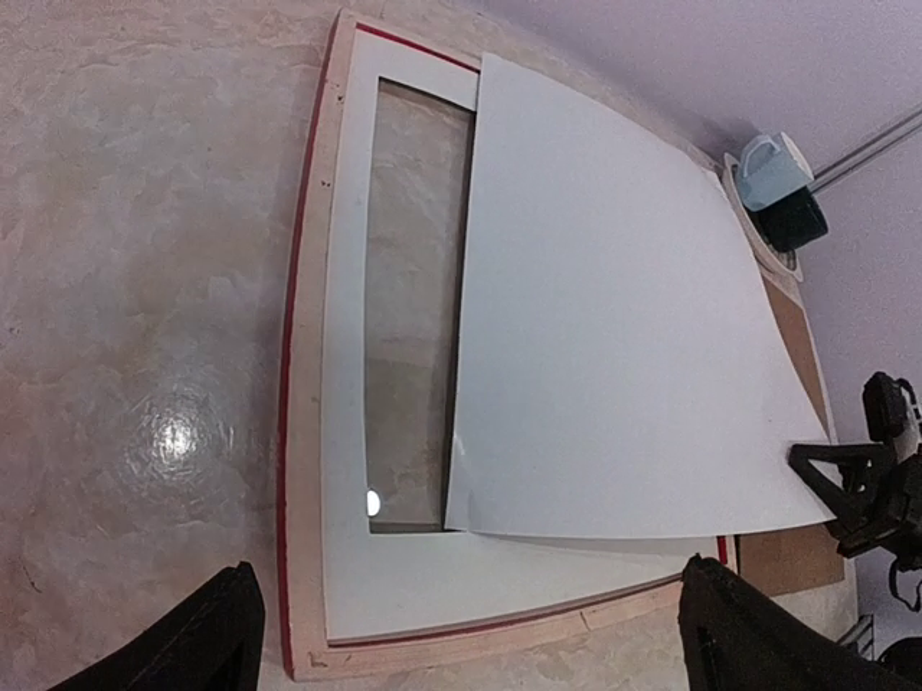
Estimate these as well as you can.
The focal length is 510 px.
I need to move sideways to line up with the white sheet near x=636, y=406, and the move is 10.7 centimeters right.
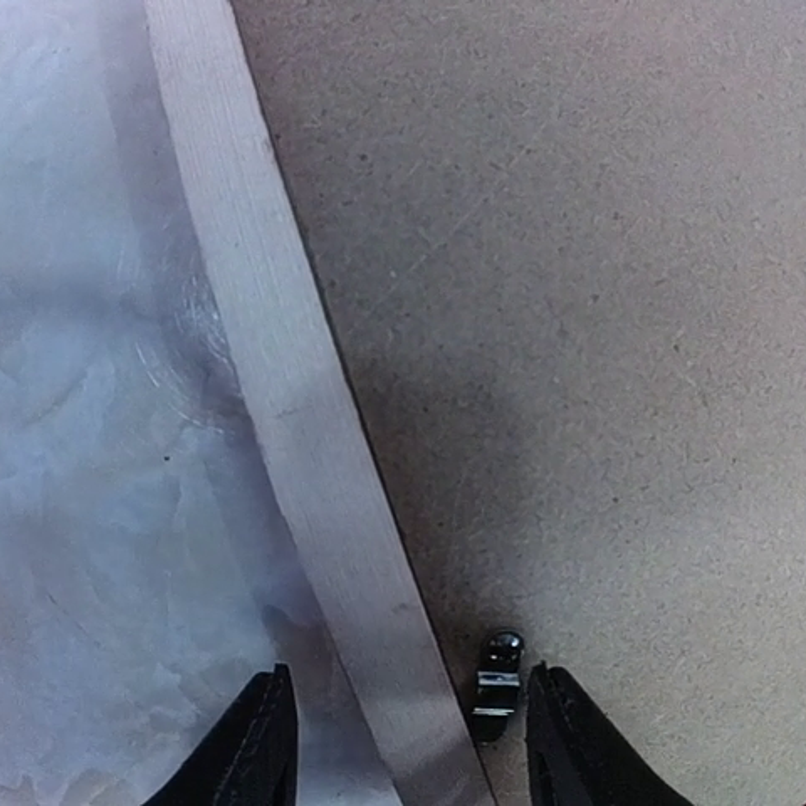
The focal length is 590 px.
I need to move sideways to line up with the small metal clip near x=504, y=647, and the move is 1.8 centimeters right.
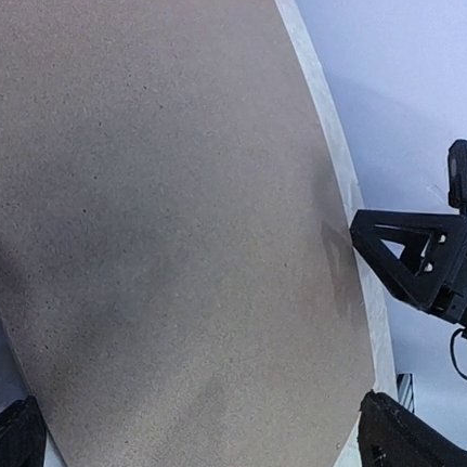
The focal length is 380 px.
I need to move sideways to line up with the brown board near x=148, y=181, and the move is 2.0 centimeters left.
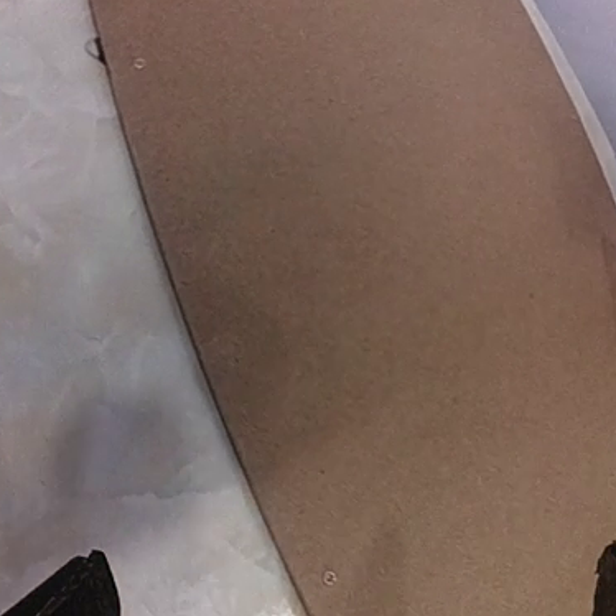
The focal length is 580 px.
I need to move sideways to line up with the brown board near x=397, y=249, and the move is 2.0 centimeters right.
